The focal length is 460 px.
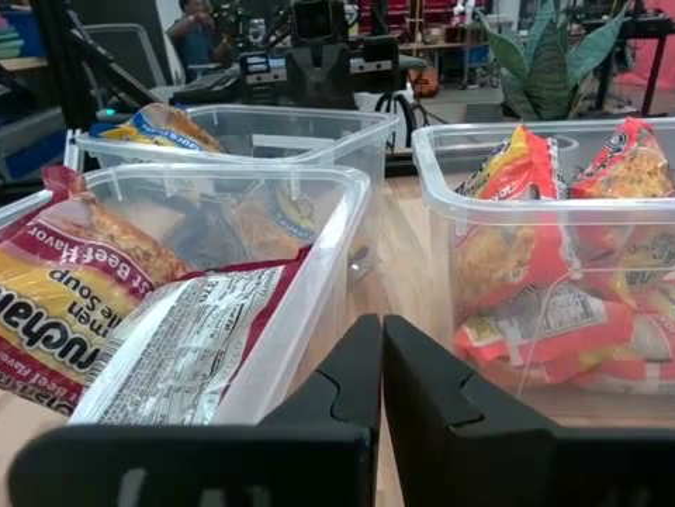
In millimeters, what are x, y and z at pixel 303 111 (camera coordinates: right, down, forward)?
(-35, -145, 467)

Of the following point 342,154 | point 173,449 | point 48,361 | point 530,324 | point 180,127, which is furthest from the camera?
point 180,127

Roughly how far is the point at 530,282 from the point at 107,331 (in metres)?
0.213

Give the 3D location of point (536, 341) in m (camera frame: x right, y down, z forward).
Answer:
(0.117, 0.052, 0.269)

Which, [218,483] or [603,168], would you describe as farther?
[603,168]

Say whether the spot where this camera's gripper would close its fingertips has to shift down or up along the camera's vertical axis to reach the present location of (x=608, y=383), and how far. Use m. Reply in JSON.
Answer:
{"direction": "down", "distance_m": 0.063}

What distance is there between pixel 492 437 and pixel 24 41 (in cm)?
290.4

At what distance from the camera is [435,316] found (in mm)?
390

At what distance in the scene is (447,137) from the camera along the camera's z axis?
36.1 centimetres

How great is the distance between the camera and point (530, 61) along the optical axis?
1.762ft

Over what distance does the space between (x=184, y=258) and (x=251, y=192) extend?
0.069 meters

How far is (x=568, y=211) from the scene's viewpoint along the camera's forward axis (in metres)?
0.204

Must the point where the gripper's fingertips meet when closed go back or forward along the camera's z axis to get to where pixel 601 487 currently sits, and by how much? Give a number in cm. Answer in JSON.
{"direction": "back", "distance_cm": 7.4}

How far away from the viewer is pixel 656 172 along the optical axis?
1.013ft

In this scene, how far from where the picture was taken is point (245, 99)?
553 millimetres

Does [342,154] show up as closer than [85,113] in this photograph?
Yes

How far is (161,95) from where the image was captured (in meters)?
1.194

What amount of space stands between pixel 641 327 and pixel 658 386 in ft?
0.170

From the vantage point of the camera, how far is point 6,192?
723 millimetres

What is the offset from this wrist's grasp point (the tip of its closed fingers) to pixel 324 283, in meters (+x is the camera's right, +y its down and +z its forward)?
(-0.015, -0.007, 0.069)

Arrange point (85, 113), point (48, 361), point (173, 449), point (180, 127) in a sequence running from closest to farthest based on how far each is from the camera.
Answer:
point (173, 449), point (48, 361), point (180, 127), point (85, 113)

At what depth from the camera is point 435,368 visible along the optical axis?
7.6cm

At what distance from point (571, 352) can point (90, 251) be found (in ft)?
0.883

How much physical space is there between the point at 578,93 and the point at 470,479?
2.067ft

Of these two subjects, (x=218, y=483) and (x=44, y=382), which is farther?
(x=44, y=382)

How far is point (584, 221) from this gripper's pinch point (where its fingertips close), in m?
0.144

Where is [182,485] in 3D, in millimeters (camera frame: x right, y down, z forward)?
(-12, 18, 35)
